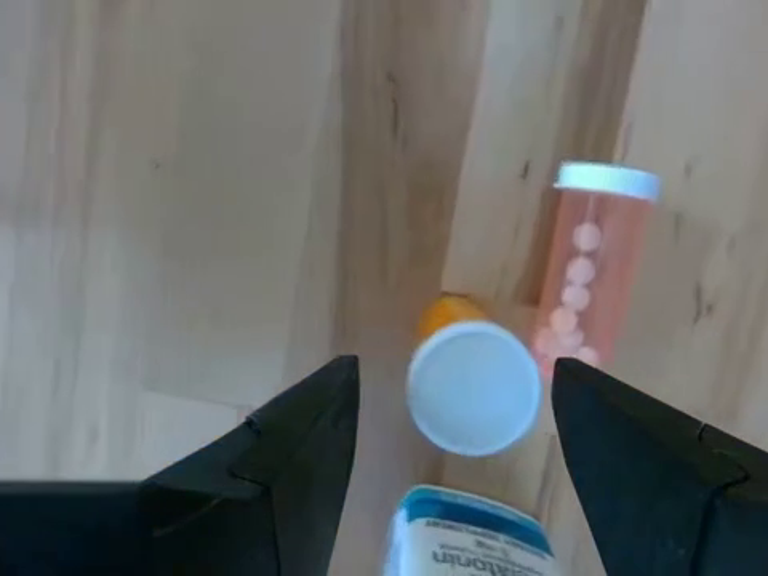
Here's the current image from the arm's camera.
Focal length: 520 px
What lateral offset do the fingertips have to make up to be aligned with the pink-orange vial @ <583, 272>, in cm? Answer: right: 3.9 centimeters
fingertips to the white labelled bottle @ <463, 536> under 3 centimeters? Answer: no
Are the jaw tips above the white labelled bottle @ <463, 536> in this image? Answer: yes
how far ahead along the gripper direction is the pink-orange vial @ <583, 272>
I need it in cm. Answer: 5.4 centimeters
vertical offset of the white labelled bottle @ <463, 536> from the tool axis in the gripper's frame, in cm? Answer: down: 5.9 centimeters
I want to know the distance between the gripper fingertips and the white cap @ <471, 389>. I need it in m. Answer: 0.003 meters
